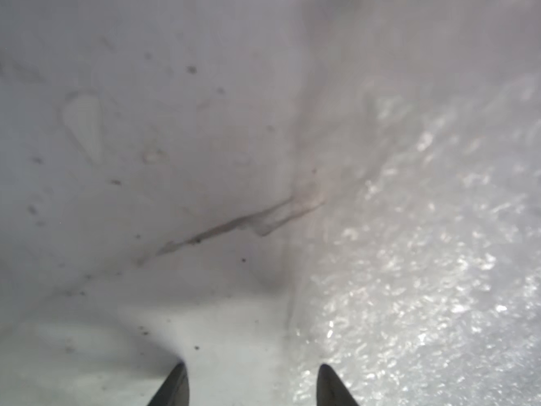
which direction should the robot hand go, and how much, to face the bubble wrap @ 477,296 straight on 8.0 cm to the right and 2.0 cm up
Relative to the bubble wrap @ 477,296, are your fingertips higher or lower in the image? lower
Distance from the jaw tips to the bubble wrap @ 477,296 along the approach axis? 1.7 cm
